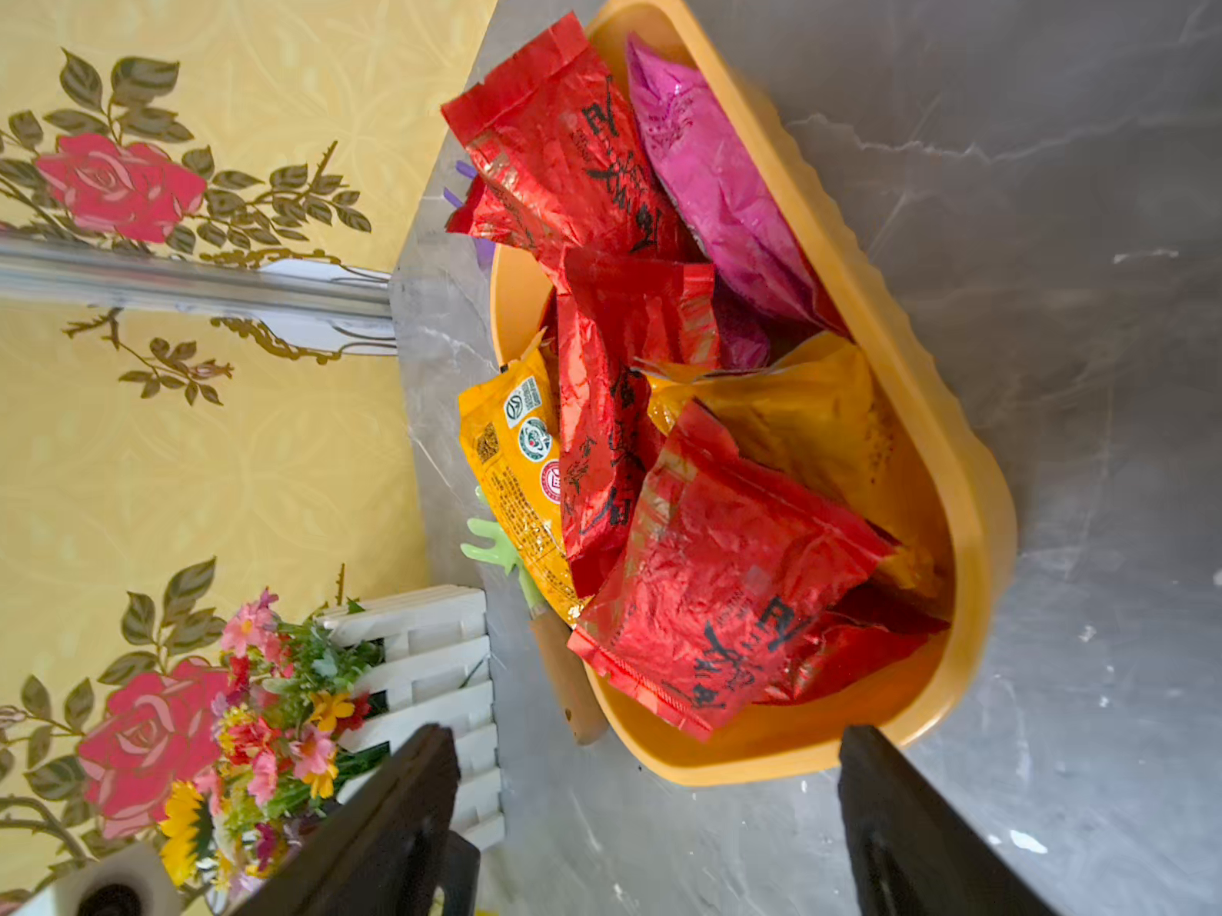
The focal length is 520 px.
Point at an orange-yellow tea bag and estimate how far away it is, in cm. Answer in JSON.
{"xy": [809, 418], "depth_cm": 11.4}
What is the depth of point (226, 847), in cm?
34.5
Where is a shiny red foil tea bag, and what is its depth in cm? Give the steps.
Location: (542, 125)
Endpoints: (523, 206), (638, 133)
Span in the image = sqrt((638 - 523)^2 + (206 - 133)^2) = 136 px
True span ≈ 4.6 cm
Depth = focal length * true span / span in the image = 520 * 4.6 / 136 = 17.6 cm
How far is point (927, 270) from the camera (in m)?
0.169
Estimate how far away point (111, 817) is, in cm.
42.9
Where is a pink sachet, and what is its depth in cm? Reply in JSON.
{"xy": [711, 180], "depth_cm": 16.4}
